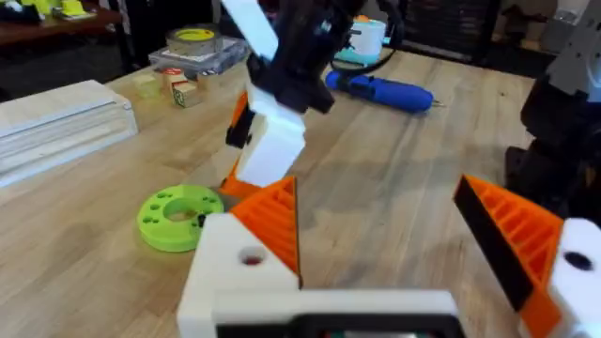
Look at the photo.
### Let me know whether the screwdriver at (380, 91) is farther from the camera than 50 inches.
no

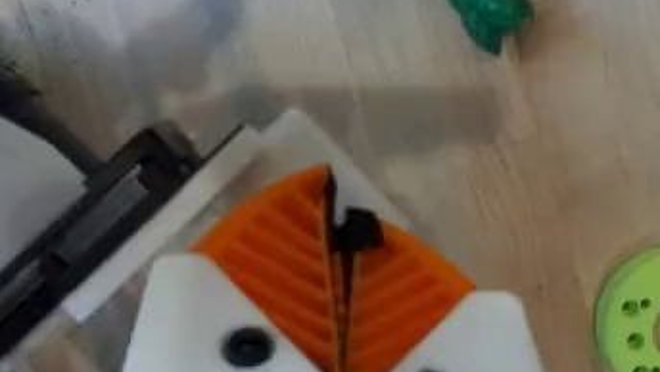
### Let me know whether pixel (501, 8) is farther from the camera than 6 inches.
yes

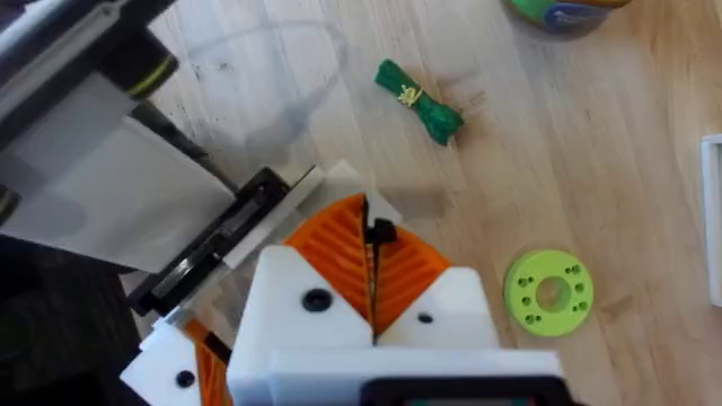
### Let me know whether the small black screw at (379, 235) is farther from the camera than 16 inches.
no

